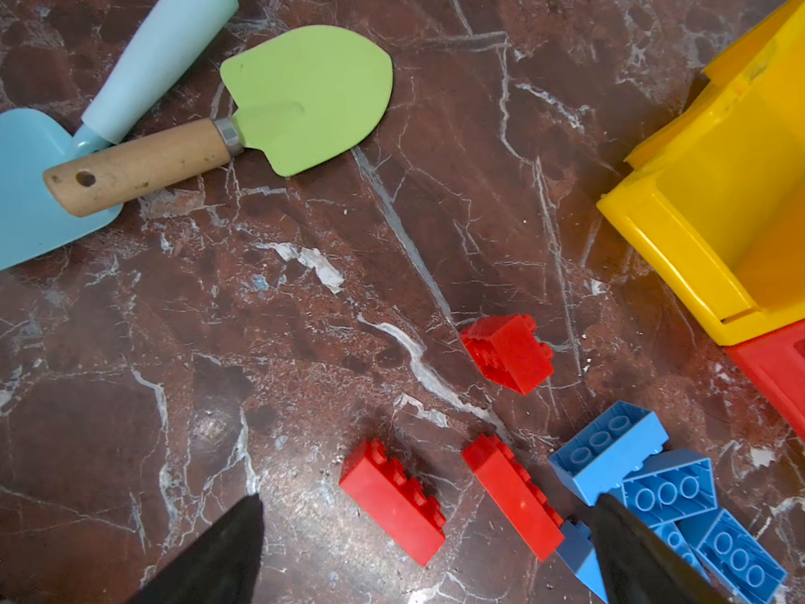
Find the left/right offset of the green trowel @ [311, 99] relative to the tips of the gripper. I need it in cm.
6.7 centimetres left
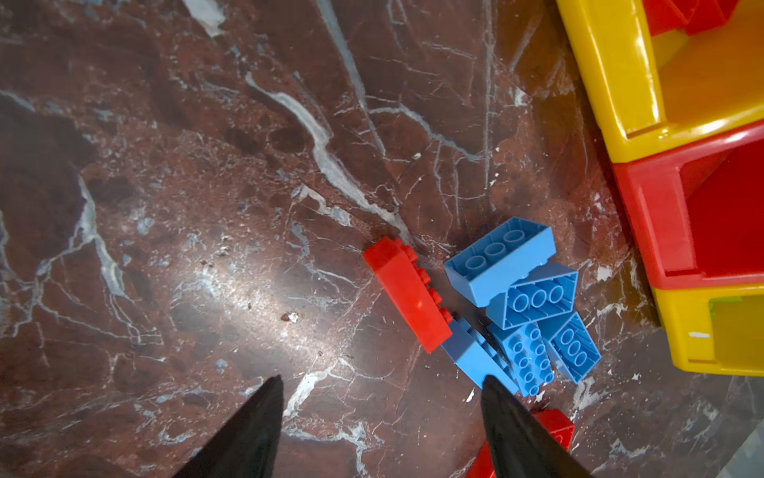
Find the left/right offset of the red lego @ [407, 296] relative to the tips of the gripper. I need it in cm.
1.6 centimetres right
